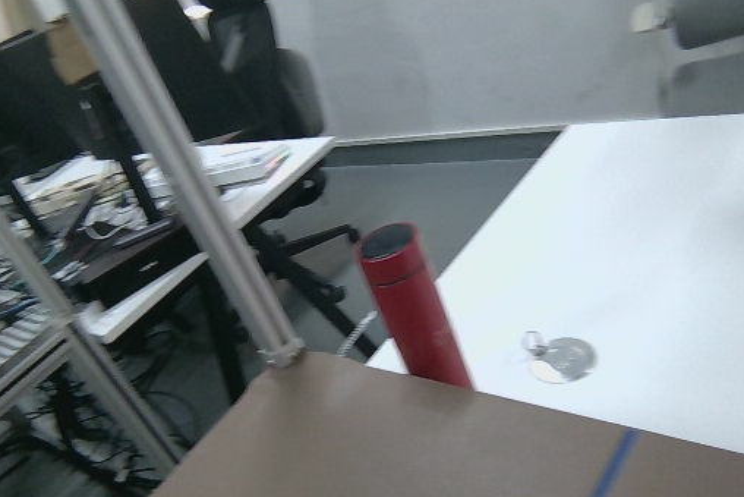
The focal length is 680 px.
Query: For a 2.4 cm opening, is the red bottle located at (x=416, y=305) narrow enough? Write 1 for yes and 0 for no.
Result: 0
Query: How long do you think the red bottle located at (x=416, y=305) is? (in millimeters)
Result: Approx. 159 mm
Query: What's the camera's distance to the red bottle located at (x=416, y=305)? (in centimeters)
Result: Approx. 62 cm
